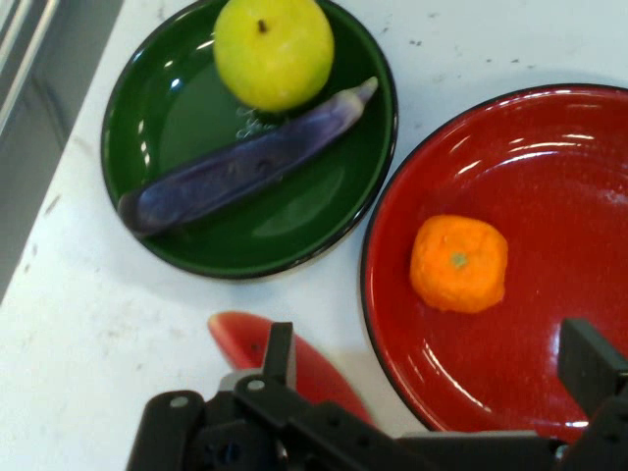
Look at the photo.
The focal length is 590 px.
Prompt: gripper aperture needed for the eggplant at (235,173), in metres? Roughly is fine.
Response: 0.03

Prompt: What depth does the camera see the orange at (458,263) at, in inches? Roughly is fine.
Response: 14

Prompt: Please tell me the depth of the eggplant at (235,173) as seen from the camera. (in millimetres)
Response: 410

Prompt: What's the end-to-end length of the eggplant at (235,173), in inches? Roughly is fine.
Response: 7

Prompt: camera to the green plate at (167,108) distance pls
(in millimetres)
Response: 474

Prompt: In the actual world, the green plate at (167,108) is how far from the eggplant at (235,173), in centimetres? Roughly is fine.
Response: 11

